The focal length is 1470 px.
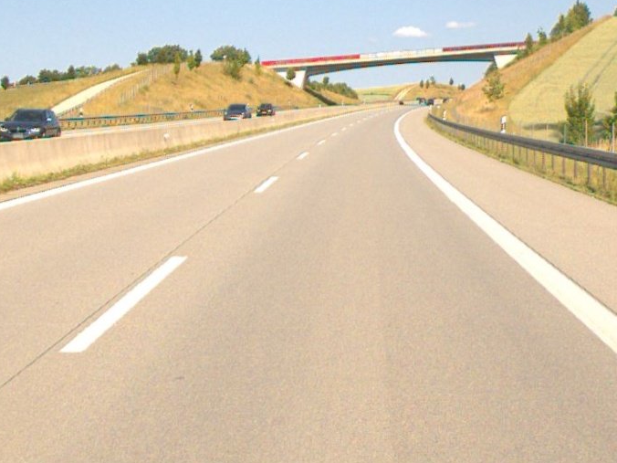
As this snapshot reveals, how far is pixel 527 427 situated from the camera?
7246mm

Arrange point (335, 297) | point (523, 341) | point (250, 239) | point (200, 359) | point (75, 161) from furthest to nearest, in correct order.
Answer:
point (75, 161) > point (250, 239) > point (335, 297) > point (523, 341) > point (200, 359)

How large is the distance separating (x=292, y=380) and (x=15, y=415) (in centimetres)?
175

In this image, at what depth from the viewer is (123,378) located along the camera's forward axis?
339 inches

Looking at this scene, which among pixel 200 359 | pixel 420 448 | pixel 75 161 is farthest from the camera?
pixel 75 161

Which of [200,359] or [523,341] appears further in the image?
[523,341]

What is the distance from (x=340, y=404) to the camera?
7.79m

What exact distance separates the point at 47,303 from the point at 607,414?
555cm

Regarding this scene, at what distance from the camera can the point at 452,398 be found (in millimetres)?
7964

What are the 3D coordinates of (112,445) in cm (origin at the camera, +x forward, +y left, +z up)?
(697, 90, -93)

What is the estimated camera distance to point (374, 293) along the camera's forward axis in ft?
40.9

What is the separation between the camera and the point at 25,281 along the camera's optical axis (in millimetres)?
13263

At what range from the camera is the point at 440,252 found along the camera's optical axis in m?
16.1

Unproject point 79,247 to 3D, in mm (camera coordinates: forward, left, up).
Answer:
(16439, 2505, -155)

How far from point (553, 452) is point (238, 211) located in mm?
15562

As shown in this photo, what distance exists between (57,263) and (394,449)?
8.53 metres

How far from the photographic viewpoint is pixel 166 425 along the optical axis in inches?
289

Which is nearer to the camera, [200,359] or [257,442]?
[257,442]

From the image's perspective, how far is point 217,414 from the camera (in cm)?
757

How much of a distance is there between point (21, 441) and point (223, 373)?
2125 mm

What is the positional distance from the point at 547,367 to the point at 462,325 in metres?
1.57

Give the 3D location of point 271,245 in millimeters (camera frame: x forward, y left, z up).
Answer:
(16822, 410, -147)

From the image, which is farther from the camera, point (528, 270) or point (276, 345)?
point (528, 270)
